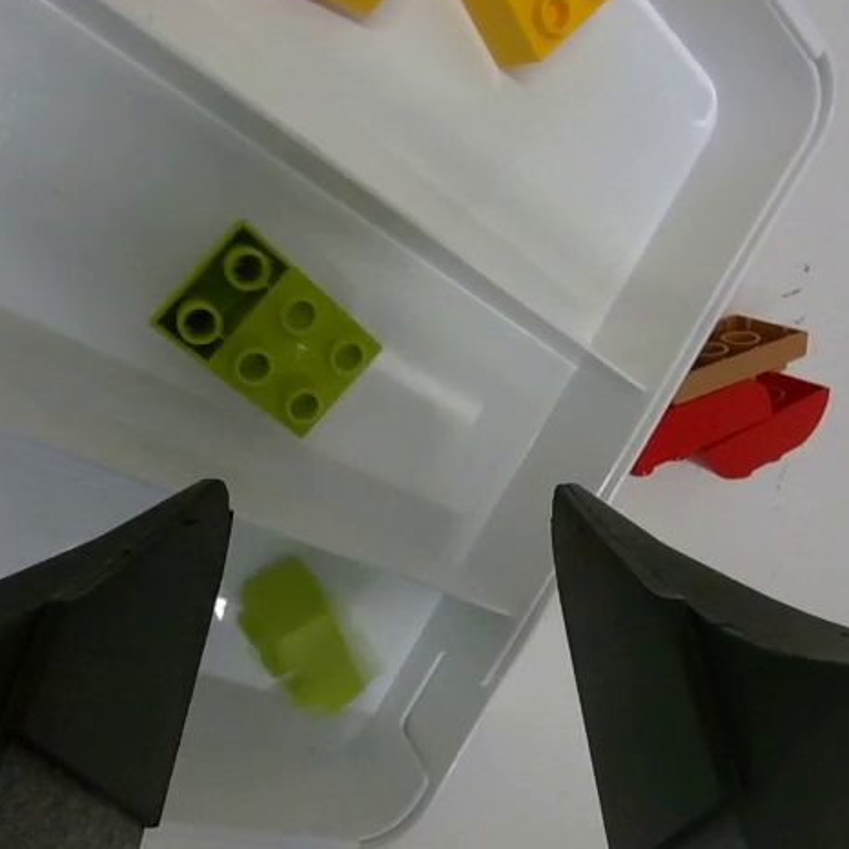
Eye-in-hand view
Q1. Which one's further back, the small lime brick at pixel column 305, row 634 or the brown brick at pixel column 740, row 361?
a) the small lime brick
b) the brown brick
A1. b)

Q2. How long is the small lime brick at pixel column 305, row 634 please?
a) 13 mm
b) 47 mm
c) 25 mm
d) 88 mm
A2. b)

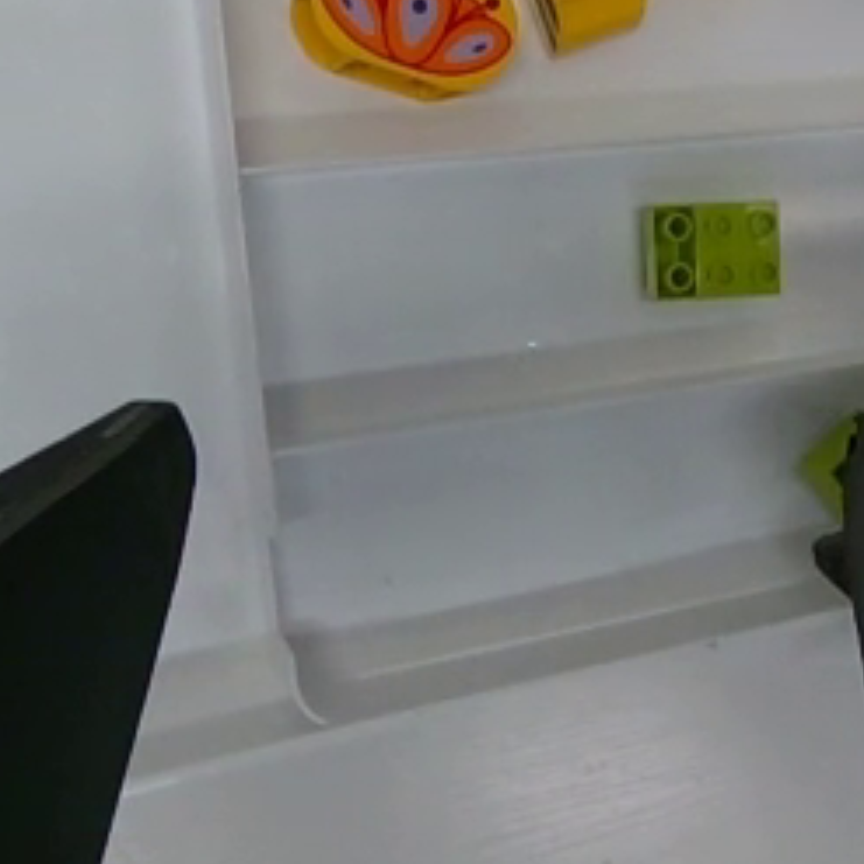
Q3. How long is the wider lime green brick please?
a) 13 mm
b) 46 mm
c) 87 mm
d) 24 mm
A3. b)

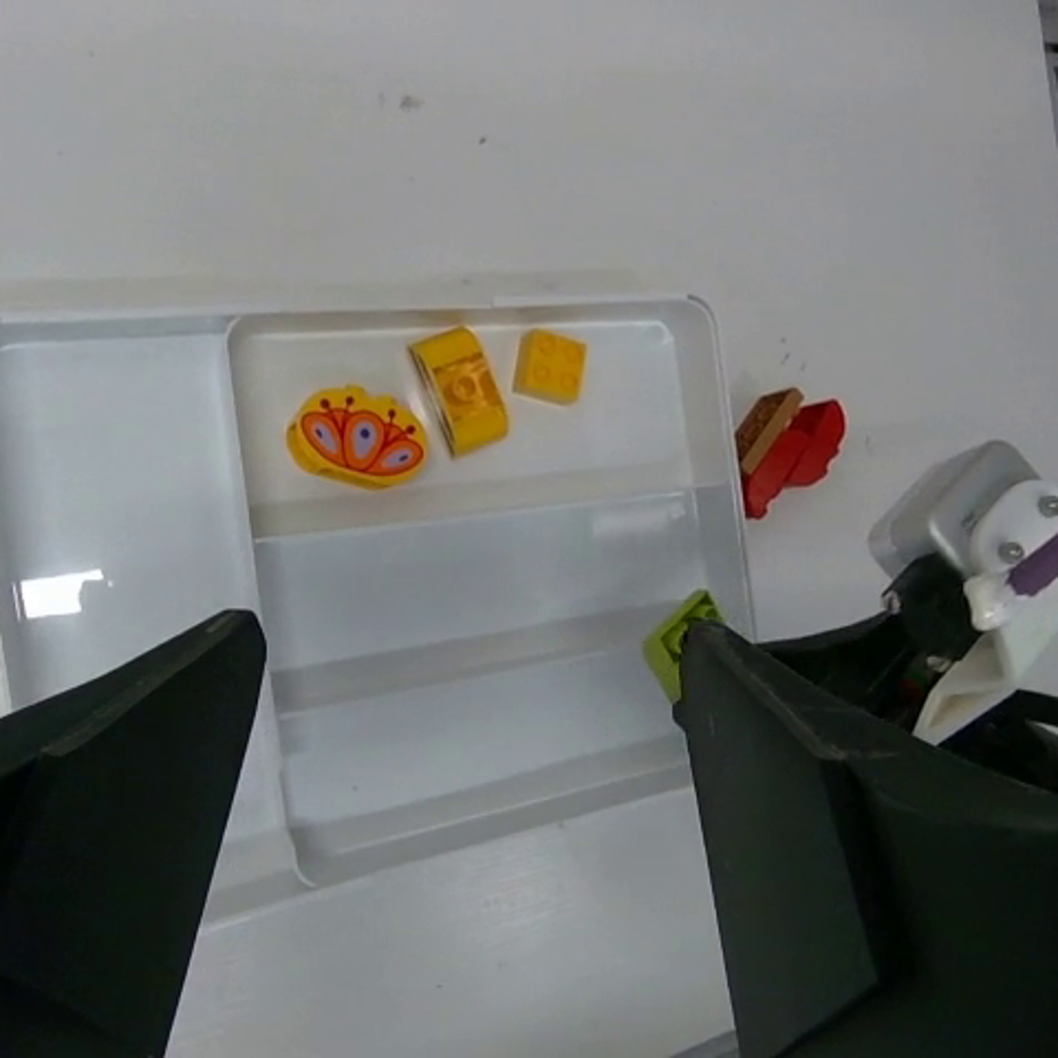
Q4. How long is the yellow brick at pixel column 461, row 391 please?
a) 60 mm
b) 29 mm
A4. a)

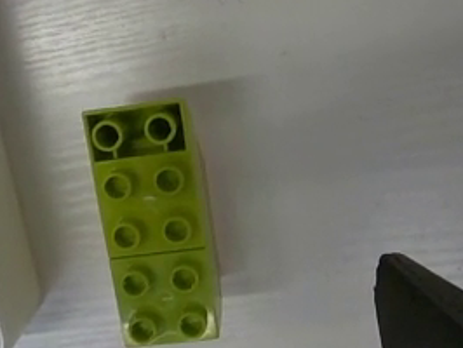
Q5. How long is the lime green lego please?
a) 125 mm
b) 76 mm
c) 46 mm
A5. b)

